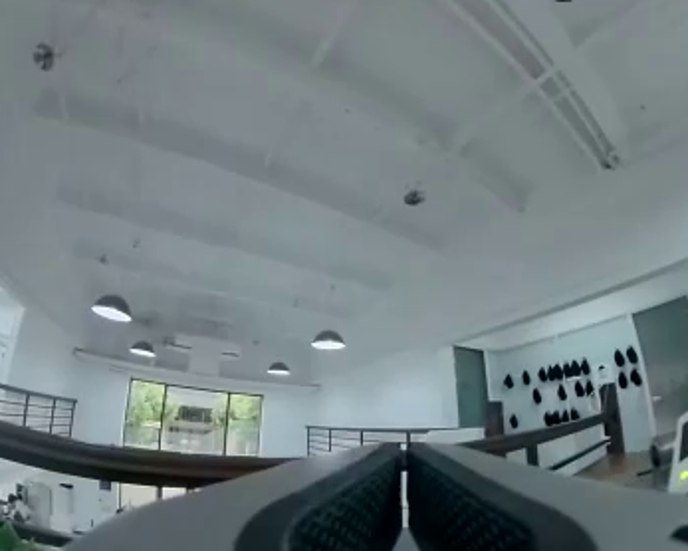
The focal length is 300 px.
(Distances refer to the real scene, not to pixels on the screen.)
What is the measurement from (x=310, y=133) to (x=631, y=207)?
3.391m

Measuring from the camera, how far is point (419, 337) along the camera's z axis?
462.1 centimetres

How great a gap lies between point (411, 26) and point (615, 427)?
378.3 cm

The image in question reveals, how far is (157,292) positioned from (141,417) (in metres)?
2.711

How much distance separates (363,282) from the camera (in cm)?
526.8

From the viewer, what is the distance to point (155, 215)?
13.037ft

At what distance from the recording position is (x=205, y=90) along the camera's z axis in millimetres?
2492

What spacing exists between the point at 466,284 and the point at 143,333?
6483 millimetres

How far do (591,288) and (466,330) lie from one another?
69.03 inches

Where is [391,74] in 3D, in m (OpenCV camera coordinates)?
(0.345, -1.700, 2.245)

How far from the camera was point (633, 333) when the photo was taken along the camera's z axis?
3.100 m

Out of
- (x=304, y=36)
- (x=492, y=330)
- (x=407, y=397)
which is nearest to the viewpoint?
(x=304, y=36)

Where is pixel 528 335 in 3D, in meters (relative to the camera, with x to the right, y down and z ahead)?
(3.056, 1.011, 4.329)

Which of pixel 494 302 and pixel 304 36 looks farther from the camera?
pixel 494 302

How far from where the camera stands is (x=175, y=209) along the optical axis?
3.955 m

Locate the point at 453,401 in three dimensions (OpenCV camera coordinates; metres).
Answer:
(1.677, 2.003, 4.259)

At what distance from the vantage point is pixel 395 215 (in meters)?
3.926

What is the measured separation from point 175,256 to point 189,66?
3210 millimetres

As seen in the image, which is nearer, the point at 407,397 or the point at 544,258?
the point at 544,258

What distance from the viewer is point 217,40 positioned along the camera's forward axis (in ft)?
6.602

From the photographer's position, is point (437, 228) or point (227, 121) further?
point (437, 228)

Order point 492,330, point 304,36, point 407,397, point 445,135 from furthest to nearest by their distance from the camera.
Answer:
1. point 407,397
2. point 492,330
3. point 445,135
4. point 304,36

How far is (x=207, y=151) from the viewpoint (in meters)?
3.149
